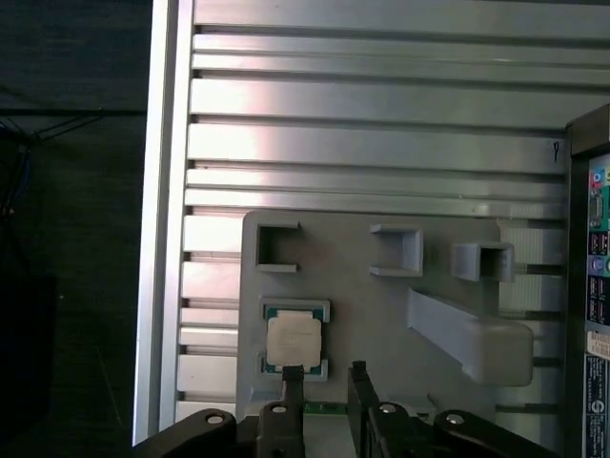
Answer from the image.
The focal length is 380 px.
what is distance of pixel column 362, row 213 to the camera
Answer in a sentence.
The z-distance from the camera to pixel column 362, row 213 is 32.8 cm.
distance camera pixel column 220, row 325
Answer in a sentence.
The range from the camera to pixel column 220, row 325 is 32.5 cm.
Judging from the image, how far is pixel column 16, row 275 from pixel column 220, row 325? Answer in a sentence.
Measured in 3D, the distance from pixel column 16, row 275 to pixel column 220, row 325 is 115.3 cm.
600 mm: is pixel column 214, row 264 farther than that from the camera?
no
